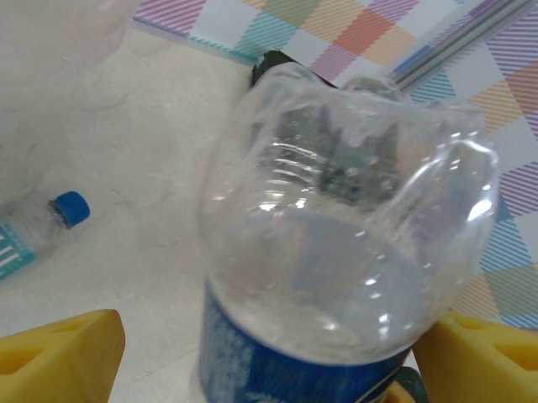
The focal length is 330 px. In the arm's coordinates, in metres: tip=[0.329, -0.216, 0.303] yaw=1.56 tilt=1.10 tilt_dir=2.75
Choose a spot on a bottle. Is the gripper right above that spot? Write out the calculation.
Bottle: pixel (32, 227)
Spot straight below the gripper: (77, 370)
Gap right in the image ≈ -0.068 m
Gap up in the image ≈ 0.104 m
Image right, in the arm's axes = (cos(yaw), sin(yaw)) = (cos(1.56), sin(1.56)) = (0.011, 1.000)
Image up, in the arm's axes = (-sin(yaw), cos(yaw)) = (-1.000, 0.011)
Move = gap right * image right + gap up * image up = -0.068 * (0.011, 1.000) + 0.104 * (-1.000, 0.011) = (-0.105, -0.067) m
Goal = tip + move = (0.329, -0.216) + (-0.105, -0.067) = (0.224, -0.283) m
Distance to move = sqrt((-0.105)^2 + (-0.067)^2) = 0.125 m
Lined up (within 0.02 m)? 0.125 >= 0.02, so no
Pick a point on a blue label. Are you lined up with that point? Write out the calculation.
Blue label: pixel (15, 255)
Spot straight below the gripper: (77, 370)
Gap right in the image ≈ -0.071 m
Gap up in the image ≈ 0.075 m
Image right, in the arm's axes = (cos(yaw), sin(yaw)) = (cos(1.56), sin(1.56)) = (0.011, 1.000)
Image up, in the arm's axes = (-sin(yaw), cos(yaw)) = (-1.000, 0.011)
Move = gap right * image right + gap up * image up = -0.071 * (0.011, 1.000) + 0.075 * (-1.000, 0.011) = (-0.076, -0.070) m
Goal = tip + move = (0.329, -0.216) + (-0.076, -0.070) = (0.253, -0.286) m
Distance to move = sqrt((-0.076)^2 + (-0.070)^2) = 0.103 m
Lined up (within 0.02 m)? 0.103 >= 0.02, so no
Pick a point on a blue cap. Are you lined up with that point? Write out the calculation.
Blue cap: pixel (70, 203)
Spot straight below the gripper: (77, 370)
Gap right in the image ≈ -0.046 m
Gap up in the image ≈ 0.133 m
Image right, in the arm's axes = (cos(yaw), sin(yaw)) = (cos(1.56), sin(1.56)) = (0.011, 1.000)
Image up, in the arm's axes = (-sin(yaw), cos(yaw)) = (-1.000, 0.011)
Move = gap right * image right + gap up * image up = -0.046 * (0.011, 1.000) + 0.133 * (-1.000, 0.011) = (-0.134, -0.045) m
Goal = tip + move = (0.329, -0.216) + (-0.134, -0.045) = (0.195, -0.261) m
Distance to move = sqrt((-0.134)^2 + (-0.045)^2) = 0.141 m
Lined up (within 0.02 m)? 0.141 >= 0.02, so no
